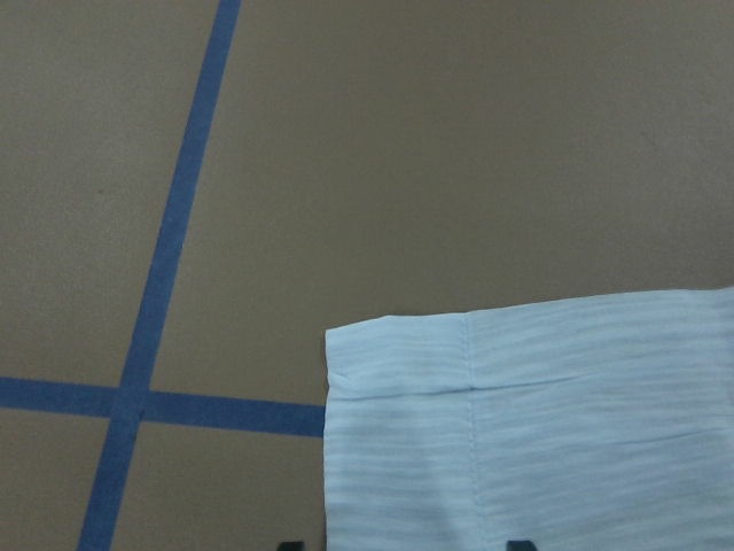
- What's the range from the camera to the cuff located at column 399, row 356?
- 179 mm from the camera.
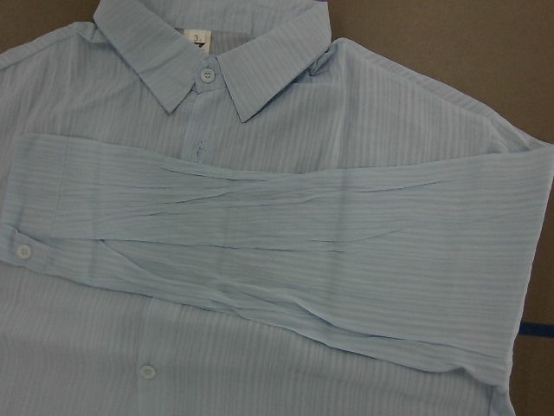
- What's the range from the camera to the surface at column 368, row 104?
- 342 mm from the camera.
